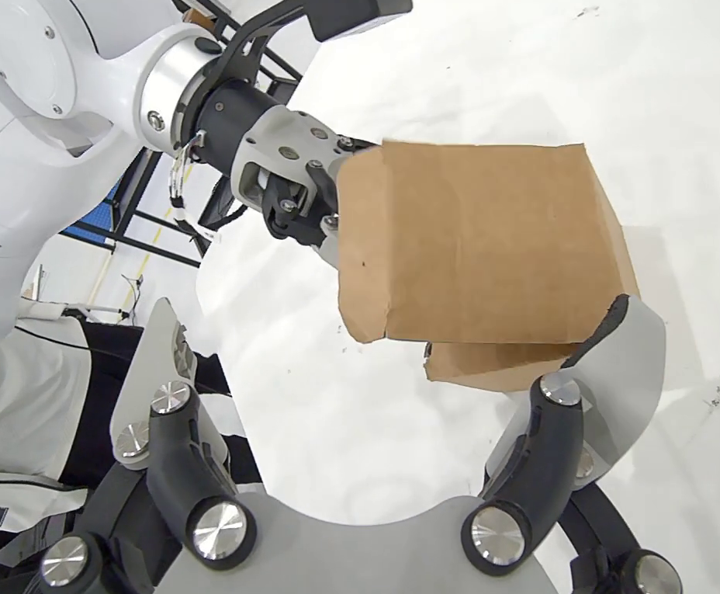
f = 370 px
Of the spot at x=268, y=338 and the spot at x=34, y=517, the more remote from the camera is the spot at x=34, y=517.
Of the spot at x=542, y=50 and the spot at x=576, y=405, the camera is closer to the spot at x=576, y=405.
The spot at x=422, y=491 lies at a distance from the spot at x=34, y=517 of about 31.9 in.
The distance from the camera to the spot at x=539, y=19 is 10.4 in.
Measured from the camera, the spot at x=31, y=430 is 26.2 in away.
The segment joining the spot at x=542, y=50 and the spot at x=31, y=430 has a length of 36.1 in.
